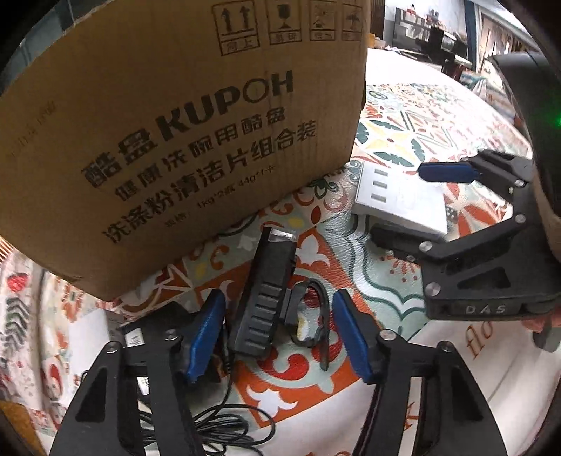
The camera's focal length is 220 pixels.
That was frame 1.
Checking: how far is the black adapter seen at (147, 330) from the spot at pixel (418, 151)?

Straight line: 28.0 cm.

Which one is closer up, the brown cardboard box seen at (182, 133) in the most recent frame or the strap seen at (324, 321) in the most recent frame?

The nearer one is the brown cardboard box.

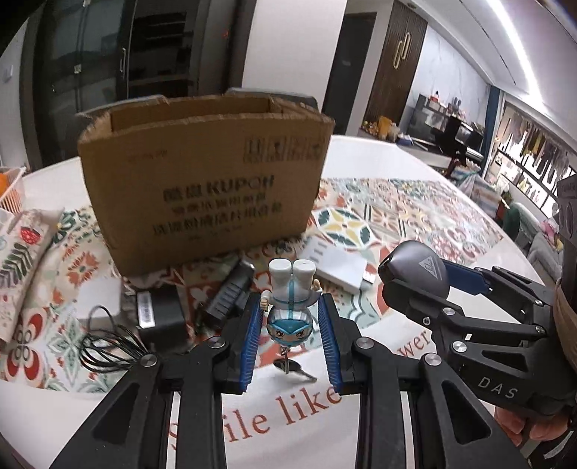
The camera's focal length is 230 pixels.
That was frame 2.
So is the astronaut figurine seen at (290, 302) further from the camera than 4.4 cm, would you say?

yes

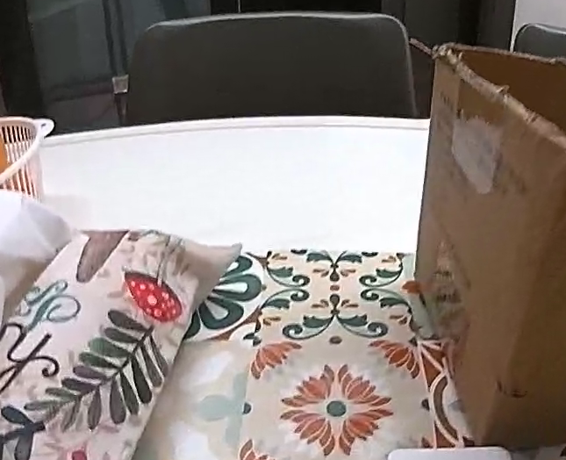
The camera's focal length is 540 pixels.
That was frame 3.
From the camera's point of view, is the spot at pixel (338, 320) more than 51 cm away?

no

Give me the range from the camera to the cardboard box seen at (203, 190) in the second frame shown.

The cardboard box seen at (203, 190) in the second frame shown sits about 18.2 cm away.

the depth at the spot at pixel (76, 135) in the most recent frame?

Looks like 64.4 cm.

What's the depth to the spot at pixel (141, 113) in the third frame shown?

Approximately 69.6 cm.

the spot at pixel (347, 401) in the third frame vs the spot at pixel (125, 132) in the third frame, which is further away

My answer is the spot at pixel (125, 132) in the third frame.

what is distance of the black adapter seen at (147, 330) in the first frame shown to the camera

About 9.3 cm from the camera.

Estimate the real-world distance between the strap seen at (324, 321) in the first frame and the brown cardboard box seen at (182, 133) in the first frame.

11.5 cm

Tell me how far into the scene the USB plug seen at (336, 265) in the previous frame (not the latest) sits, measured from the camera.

Roughly 24.8 cm from the viewpoint.

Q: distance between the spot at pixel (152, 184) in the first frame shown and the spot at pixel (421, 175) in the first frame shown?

20.4 cm or so.

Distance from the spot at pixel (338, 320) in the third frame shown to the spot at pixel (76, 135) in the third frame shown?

Around 47.9 cm.

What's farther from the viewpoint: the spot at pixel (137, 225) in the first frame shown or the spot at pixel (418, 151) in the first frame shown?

The spot at pixel (418, 151) in the first frame shown is further.

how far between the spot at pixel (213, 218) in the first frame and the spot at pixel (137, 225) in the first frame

Estimated: 4.8 cm.

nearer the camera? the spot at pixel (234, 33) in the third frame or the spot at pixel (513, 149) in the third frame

That's the spot at pixel (513, 149) in the third frame.

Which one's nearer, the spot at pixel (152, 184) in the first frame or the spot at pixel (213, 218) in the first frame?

The spot at pixel (152, 184) in the first frame sits closer.

